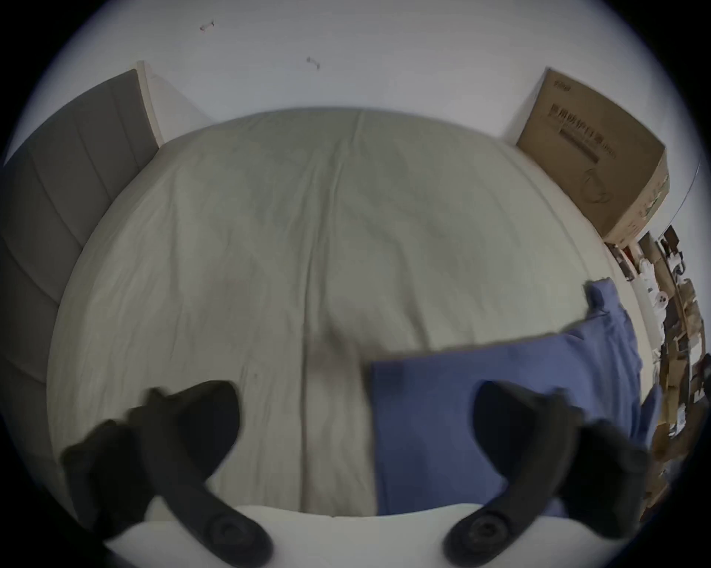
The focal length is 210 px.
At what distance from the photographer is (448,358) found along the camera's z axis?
0.15 meters

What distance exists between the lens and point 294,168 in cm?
27.8

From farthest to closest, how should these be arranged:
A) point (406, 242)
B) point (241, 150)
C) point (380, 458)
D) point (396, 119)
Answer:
point (396, 119) > point (241, 150) > point (406, 242) > point (380, 458)

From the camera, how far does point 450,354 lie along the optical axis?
0.15 metres

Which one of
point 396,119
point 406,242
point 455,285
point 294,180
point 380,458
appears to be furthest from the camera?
point 396,119

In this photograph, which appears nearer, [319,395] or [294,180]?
[319,395]

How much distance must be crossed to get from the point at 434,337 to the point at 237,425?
5.88 inches

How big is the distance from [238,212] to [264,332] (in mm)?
162

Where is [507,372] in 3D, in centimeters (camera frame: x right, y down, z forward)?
(12.8, 7.4, 13.8)

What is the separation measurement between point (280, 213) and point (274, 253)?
2.37 inches

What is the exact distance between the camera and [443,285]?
0.620 feet

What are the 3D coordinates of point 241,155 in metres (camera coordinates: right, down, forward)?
(-0.212, -0.240, 0.307)

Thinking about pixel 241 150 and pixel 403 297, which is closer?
pixel 403 297

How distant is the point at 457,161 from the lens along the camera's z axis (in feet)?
1.17

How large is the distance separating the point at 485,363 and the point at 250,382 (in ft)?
0.60

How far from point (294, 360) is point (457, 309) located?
0.14m

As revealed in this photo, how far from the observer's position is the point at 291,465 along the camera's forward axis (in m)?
0.10

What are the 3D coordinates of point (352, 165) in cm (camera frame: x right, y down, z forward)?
(-0.5, -18.5, 29.3)

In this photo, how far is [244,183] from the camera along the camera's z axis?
10.07 inches

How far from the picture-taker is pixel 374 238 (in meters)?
0.21

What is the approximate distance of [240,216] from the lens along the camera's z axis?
21.8 centimetres

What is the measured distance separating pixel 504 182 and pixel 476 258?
30.4cm

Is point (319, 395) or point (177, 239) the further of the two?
point (177, 239)
